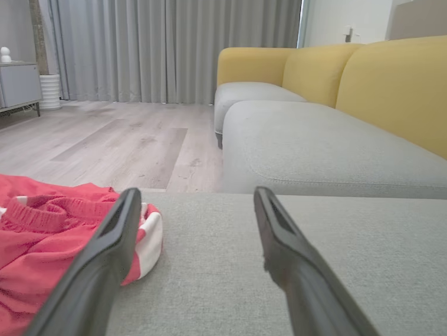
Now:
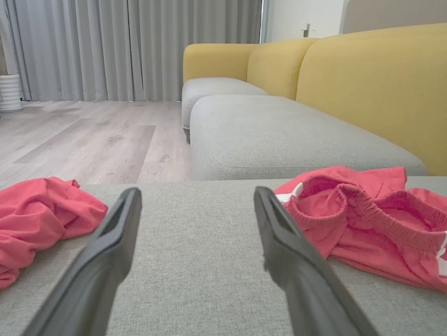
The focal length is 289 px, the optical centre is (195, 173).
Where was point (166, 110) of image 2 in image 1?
[198, 113]
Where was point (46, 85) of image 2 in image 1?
[84, 85]
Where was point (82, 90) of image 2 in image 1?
[117, 91]
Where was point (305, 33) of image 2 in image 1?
[347, 38]
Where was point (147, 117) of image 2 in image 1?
[179, 120]
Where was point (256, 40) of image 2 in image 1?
[293, 44]
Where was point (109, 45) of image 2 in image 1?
[145, 48]
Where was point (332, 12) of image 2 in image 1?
[379, 17]
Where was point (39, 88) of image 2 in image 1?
[77, 88]
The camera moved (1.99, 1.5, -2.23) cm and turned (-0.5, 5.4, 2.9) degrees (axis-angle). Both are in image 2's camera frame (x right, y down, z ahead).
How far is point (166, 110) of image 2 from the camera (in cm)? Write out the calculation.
Same point in image 1: (198, 113)
Lens distortion: small
Corrected for the turn = (198, 113) rotated by (0.5, -5.4, -2.9) degrees = (168, 111)
Shift in x = 168 − 166 = 2 px, too small to triangulate
Depth by eye ≈ 303.8 cm
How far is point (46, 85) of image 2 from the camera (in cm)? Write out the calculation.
Same point in image 1: (84, 85)
Lens distortion: small
Corrected for the turn = (84, 85) rotated by (0.5, -5.4, -2.9) degrees = (46, 85)
Shift in x = 46 − 46 = 0 px, too small to triangulate
Depth by eye ≈ 349.0 cm
